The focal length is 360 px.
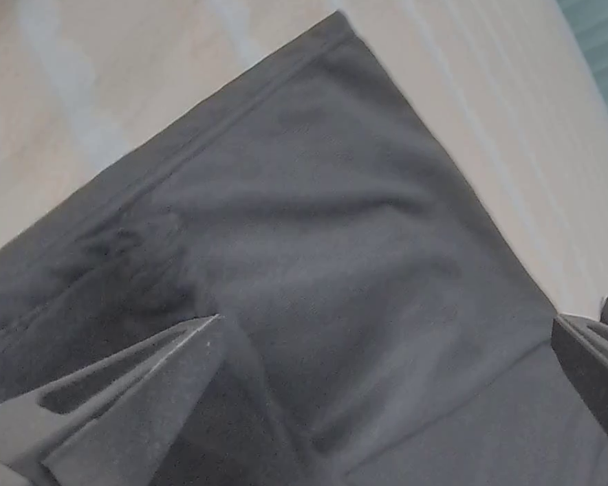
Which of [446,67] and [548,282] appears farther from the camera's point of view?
[548,282]

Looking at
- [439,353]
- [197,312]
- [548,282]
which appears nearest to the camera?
[197,312]

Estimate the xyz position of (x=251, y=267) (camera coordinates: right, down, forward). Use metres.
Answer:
(-0.020, 0.009, 0.138)

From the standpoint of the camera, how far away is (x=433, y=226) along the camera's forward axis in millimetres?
198

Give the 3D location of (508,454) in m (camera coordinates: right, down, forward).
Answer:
(0.127, 0.152, 0.208)

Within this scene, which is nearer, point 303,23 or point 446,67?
point 303,23

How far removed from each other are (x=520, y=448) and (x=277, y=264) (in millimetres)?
226

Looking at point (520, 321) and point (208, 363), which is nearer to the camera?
point (208, 363)

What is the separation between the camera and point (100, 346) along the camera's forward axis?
109 mm

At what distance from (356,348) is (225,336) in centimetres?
5.8

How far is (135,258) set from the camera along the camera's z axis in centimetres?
11.6

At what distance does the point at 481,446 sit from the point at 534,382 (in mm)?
82

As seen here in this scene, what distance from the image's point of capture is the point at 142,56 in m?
0.122

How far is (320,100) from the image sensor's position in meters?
0.161

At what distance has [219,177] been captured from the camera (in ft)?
0.439

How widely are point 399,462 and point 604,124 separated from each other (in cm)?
103.8

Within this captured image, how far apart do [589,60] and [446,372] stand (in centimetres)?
151.3

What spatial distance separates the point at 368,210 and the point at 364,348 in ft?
0.208

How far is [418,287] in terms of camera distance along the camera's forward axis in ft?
0.605

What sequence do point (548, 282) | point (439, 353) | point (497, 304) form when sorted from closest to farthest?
point (439, 353)
point (497, 304)
point (548, 282)

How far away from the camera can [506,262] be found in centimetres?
24.3

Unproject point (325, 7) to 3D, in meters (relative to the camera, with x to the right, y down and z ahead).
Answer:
(0.008, -0.133, 0.176)

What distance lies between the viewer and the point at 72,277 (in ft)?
0.345
